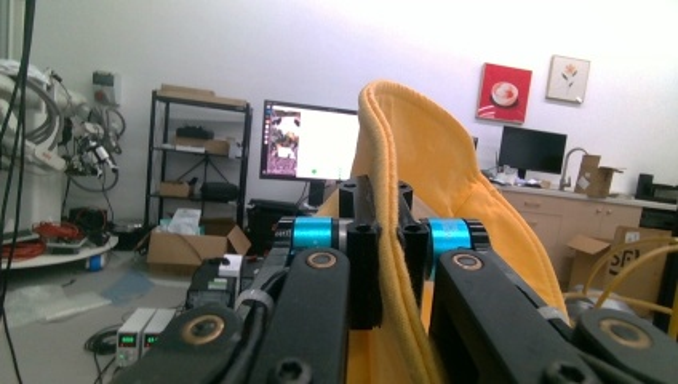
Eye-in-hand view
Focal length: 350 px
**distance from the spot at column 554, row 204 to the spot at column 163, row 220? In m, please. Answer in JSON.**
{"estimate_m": 3.038}

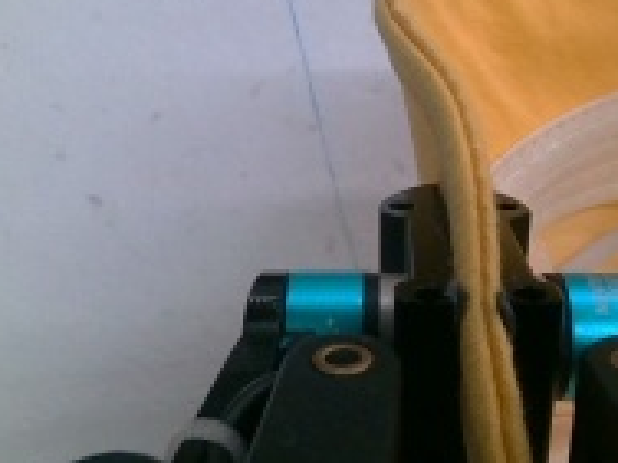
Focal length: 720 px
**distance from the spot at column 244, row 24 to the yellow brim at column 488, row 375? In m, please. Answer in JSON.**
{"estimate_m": 0.170}

